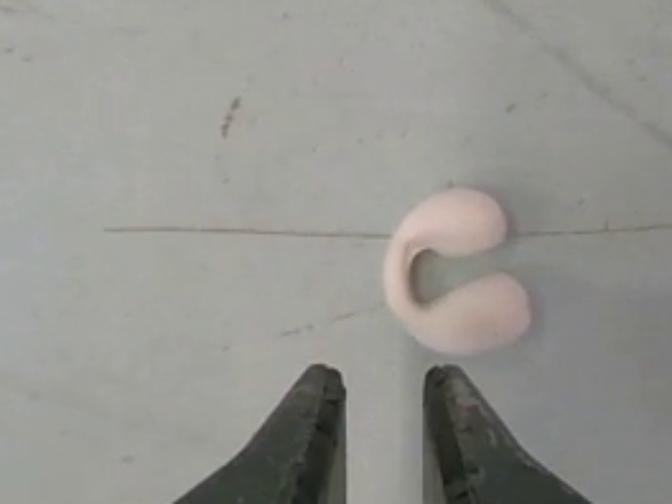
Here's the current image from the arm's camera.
Please tell me the depth of the spot at pixel (444, 164) as seen from the camera. [meters] Format: JSON

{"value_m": 0.183}

How far is the spot at pixel (281, 380) from where the picture was taken (meters)? Format: JSON

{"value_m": 0.189}

What's the spatial distance between the spot at pixel (464, 398) and the spot at pixel (281, 380) (meters)? Format: JSON

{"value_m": 0.068}

How much distance lies between the spot at pixel (263, 156) and the spot at pixel (344, 352), point to point (meters)? Format: JSON

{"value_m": 0.037}

which is nearer, the spot at pixel (464, 398) or the spot at pixel (637, 92)
Format: JSON

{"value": "spot at pixel (464, 398)"}

What distance separates the spot at pixel (444, 164) from the spot at pixel (467, 11) (meters)? Format: JSON

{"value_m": 0.025}

